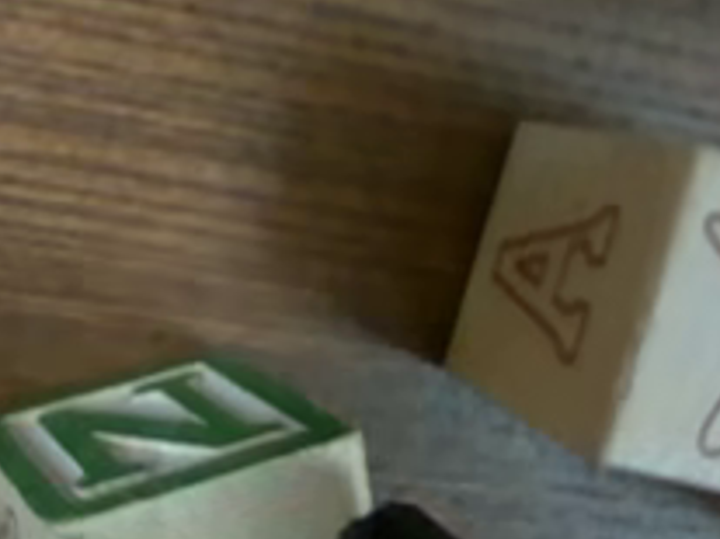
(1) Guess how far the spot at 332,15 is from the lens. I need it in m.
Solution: 0.126 m
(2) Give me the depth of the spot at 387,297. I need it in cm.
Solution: 13.5 cm
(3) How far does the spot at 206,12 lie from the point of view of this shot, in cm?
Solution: 12.0 cm
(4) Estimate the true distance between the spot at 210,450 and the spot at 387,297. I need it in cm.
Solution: 4.0 cm
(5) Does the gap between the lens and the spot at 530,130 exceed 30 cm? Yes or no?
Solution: no
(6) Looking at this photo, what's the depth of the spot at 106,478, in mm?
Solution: 97 mm
